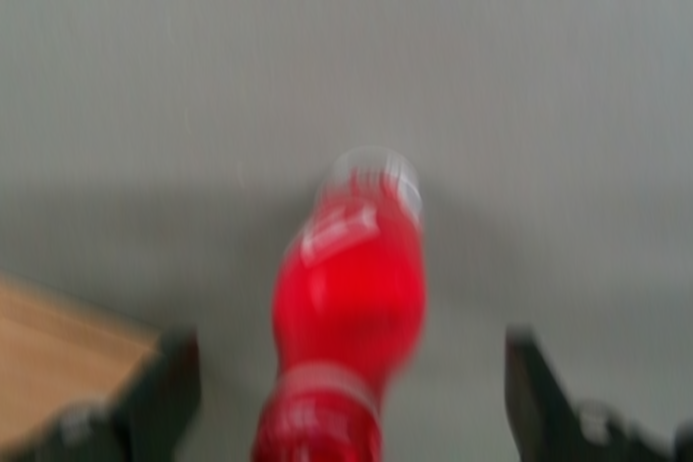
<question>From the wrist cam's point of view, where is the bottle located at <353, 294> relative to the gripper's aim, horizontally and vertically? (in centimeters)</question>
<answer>right 0.2 cm; up 1.3 cm</answer>
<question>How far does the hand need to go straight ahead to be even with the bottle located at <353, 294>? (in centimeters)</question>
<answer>0.7 cm</answer>
